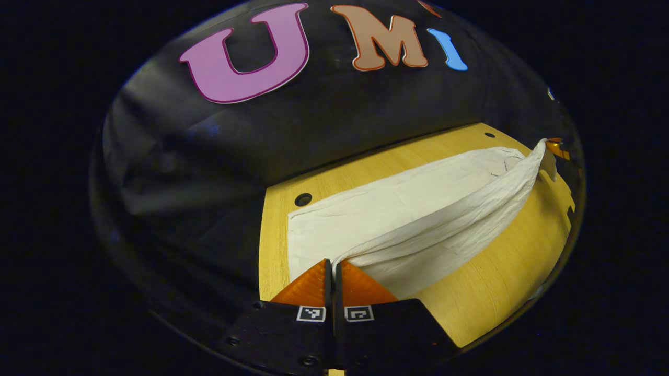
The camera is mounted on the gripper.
The cream-white woven cotton trousers at <417, 209> vs the spot at pixel <267, 222>: is the first one nearer the camera?
[A] Yes
[B] No
Answer: [A]
Does the spot at pixel <345, 151> lie farther from the camera than the spot at pixel <382, 201>?
[A] No
[B] Yes
Answer: [B]
Camera distance of the spot at pixel <425, 275>?
[A] 14.3 centimeters
[B] 9.7 centimeters
[C] 21.1 centimeters
Answer: [C]
Looking at this photo, would you say the spot at pixel <346, 272> is nearer to the camera than the spot at pixel <214, 199>?
[A] Yes
[B] No
Answer: [A]
The spot at pixel <425, 275> to the cream-white woven cotton trousers at <417, 209>, how far?
[A] 27.1 centimeters
[B] 17.1 centimeters
[C] 10.8 centimeters
Answer: [B]
